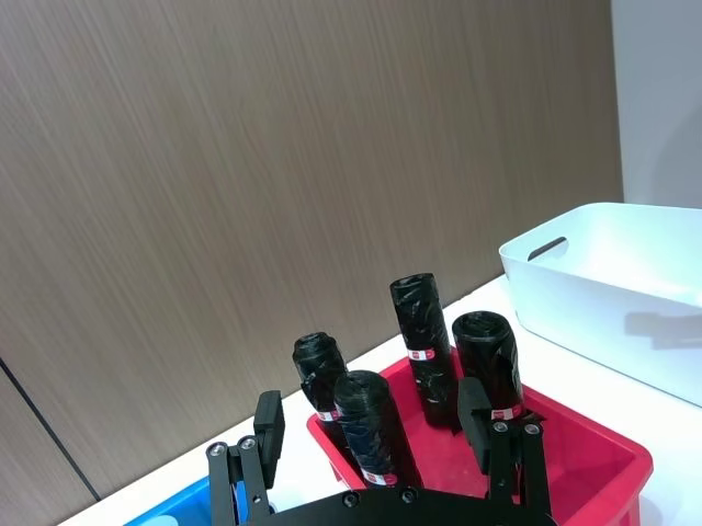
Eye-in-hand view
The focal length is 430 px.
The point at (480, 439) or the point at (304, 244): which one is nearer the camera? -> the point at (480, 439)
What distance is the point at (229, 363) from the camera at? -> ~55.9 cm
distance camera the point at (122, 134) -> ~46.1 cm
The point at (227, 183): more than 30 cm from the lens or not? -> yep
How much distance lies between the point at (48, 49) and the point at (480, 439), point to point? -> ~51.2 cm
Give the 3D distance separating the point at (227, 183) and the point at (682, 230). -> ~55.7 cm
